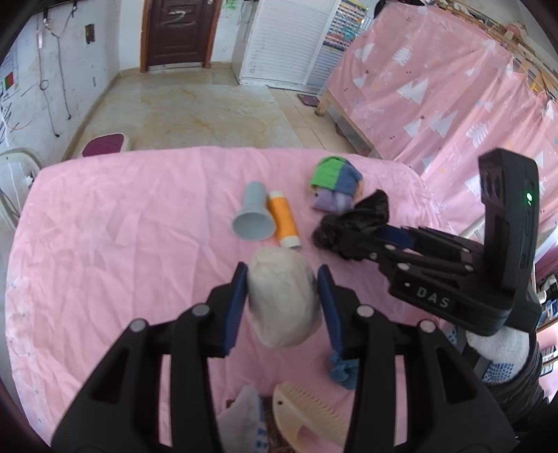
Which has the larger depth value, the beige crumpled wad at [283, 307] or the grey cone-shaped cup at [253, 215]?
grey cone-shaped cup
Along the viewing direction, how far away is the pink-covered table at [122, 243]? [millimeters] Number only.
133
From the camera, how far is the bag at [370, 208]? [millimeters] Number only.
176
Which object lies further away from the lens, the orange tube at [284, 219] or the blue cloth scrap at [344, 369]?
orange tube
